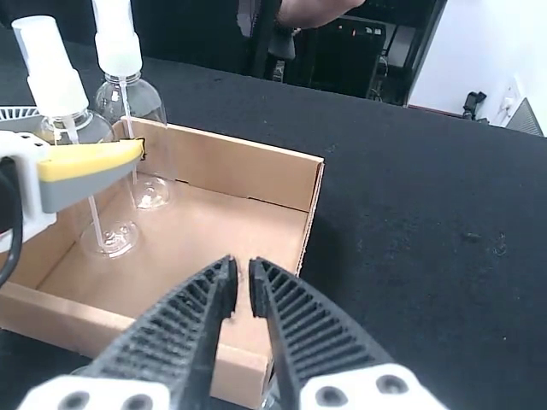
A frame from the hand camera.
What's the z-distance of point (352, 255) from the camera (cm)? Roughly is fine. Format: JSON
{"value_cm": 27}
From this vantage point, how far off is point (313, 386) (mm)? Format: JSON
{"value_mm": 77}
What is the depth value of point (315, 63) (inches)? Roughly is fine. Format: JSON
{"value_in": 50}
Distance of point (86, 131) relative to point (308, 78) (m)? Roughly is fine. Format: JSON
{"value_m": 1.09}
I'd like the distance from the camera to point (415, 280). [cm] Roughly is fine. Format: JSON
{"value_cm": 26}
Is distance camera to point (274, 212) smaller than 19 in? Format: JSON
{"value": true}
